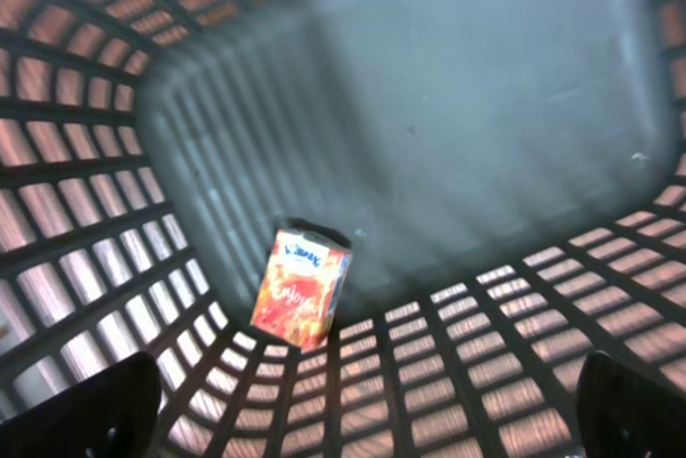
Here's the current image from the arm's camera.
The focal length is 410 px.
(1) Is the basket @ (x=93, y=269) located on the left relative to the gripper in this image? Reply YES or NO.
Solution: YES
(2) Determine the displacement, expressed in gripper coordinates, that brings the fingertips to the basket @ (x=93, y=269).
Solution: left by 5.4 inches, then down by 1.5 inches, then forward by 4.3 inches
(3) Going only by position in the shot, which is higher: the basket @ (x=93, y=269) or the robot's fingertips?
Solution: the basket @ (x=93, y=269)
